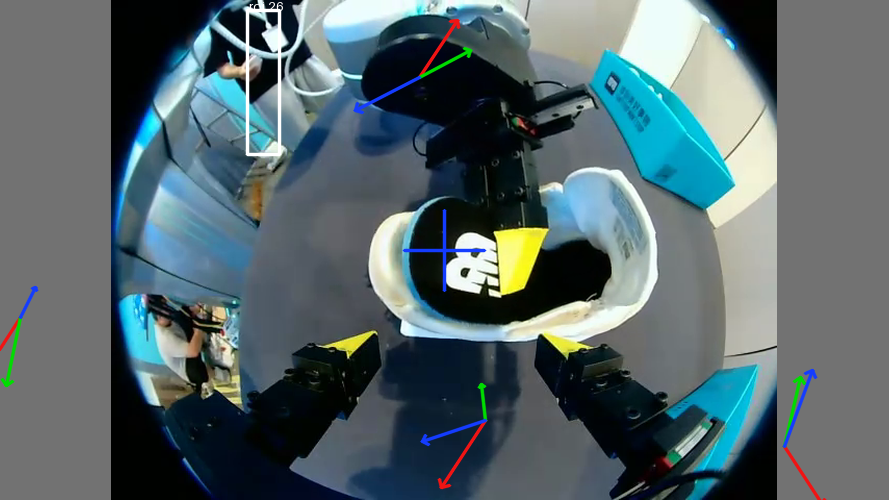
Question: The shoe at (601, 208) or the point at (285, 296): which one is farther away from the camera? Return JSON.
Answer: {"value": "point at (285, 296)"}

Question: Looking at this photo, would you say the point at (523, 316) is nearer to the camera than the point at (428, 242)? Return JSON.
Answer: {"value": false}

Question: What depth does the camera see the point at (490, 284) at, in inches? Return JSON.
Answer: {"value_in": 4.5}

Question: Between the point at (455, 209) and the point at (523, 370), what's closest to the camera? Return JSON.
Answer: {"value": "point at (455, 209)"}

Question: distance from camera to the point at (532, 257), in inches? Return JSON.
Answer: {"value_in": 4.5}

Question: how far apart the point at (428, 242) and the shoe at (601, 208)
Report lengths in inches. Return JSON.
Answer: {"value_in": 3.6}

